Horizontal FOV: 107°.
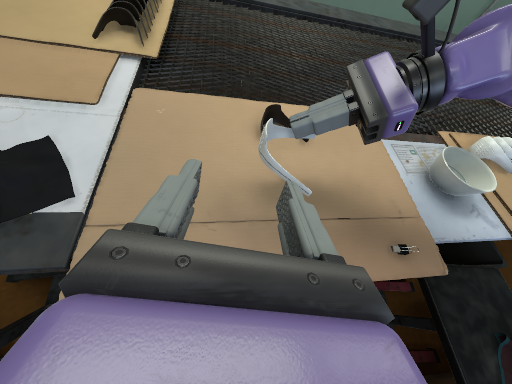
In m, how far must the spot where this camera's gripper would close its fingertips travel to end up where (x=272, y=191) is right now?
0.17

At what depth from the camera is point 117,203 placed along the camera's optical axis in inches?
10.44

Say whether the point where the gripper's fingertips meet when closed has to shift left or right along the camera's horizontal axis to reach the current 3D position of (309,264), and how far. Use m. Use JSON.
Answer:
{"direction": "right", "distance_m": 0.031}

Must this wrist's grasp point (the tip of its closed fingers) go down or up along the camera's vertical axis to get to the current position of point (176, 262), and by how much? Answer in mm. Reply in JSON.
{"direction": "down", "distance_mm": 26}

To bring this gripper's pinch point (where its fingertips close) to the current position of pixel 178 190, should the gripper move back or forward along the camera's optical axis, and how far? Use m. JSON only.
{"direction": "back", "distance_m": 0.052}

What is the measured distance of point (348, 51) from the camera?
0.74 meters

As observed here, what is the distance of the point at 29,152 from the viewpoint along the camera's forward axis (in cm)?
28.2

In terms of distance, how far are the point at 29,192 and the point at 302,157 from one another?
1.378ft

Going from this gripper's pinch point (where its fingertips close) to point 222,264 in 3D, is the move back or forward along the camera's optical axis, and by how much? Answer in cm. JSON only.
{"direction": "back", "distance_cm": 9.3}

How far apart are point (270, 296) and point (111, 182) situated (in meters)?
0.31

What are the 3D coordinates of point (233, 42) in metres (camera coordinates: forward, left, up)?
(0.614, 0.073, 0.486)

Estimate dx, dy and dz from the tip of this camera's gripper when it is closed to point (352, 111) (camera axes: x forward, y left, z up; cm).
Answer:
(8.2, -13.1, 9.5)

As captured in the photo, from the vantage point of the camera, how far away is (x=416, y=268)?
0.30 metres

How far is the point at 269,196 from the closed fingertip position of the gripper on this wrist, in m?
0.17

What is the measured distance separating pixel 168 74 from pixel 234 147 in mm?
308

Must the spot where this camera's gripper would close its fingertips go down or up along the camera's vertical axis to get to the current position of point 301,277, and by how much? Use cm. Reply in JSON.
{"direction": "down", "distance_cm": 3.4}

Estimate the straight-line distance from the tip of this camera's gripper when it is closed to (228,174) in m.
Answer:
0.17

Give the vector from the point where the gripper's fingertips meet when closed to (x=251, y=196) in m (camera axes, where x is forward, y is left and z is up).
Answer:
(0.156, -0.004, -0.012)

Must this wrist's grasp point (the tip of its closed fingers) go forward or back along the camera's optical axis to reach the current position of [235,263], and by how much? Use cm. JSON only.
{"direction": "back", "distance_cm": 9.2}

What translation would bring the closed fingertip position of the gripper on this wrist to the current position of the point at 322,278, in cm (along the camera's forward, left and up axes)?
(-8.7, -3.4, -3.5)
